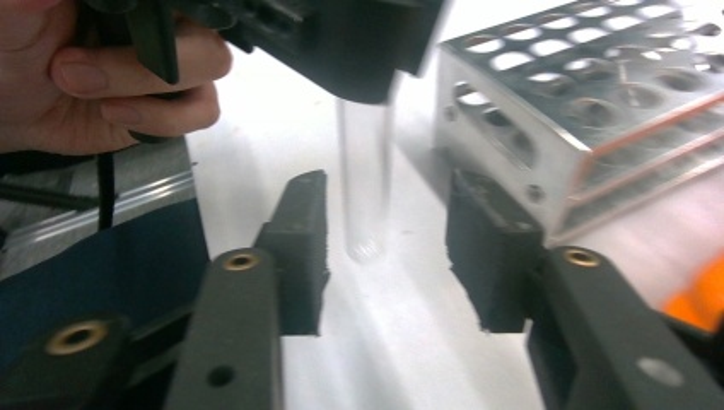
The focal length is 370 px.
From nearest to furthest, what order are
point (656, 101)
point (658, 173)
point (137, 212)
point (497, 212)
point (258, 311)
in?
point (258, 311) < point (497, 212) < point (656, 101) < point (658, 173) < point (137, 212)

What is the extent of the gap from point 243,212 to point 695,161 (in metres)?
0.26

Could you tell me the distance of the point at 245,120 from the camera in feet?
0.96

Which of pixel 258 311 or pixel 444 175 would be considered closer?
pixel 258 311

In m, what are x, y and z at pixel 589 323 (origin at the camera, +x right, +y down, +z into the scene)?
(0.034, 0.018, 0.055)

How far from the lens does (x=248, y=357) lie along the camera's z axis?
0.162 ft

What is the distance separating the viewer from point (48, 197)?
1116 mm

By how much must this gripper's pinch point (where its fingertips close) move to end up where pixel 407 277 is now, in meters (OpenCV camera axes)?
(0.014, 0.030, 0.076)

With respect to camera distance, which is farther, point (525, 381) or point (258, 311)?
point (525, 381)

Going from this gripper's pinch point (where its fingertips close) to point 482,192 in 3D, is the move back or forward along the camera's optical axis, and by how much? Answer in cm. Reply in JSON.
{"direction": "back", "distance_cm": 2.4}

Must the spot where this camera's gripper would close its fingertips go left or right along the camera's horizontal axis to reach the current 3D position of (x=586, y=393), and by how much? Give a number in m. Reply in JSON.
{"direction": "right", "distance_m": 0.024}

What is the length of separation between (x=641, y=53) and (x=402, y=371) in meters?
0.18

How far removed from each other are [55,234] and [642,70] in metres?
1.44

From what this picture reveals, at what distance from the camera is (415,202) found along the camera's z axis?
0.22 metres

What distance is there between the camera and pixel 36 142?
0.554 ft

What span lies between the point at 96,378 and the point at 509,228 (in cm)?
7.2

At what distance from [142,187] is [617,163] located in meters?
1.34

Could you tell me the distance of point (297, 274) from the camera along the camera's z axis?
75 millimetres

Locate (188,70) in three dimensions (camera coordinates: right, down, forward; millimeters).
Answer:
(-67, -52, 143)

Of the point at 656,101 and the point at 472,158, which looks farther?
the point at 472,158

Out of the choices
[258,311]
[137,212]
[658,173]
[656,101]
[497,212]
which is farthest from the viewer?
[137,212]

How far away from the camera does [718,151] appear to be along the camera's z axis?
8.05 inches

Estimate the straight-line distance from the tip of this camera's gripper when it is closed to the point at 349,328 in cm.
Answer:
8.1

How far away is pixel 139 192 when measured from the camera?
1.20 metres

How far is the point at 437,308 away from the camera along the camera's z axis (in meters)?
0.18

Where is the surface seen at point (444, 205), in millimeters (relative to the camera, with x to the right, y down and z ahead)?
(49, 1, 218)
